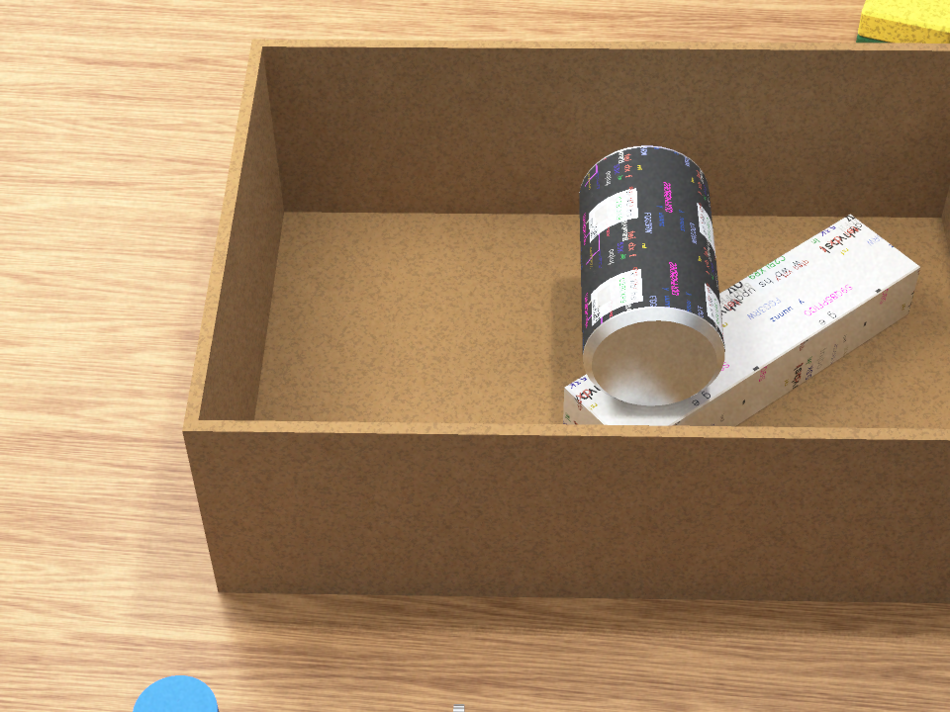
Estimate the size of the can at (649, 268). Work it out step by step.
True span ≈ 13.2 cm
Endpoints: (644, 147), (656, 404)
Apparent span = √((656 − 644)² + (404 − 147)²) = 257 px
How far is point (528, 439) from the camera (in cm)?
71.2
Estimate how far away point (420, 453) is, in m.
0.72
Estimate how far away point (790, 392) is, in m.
0.88
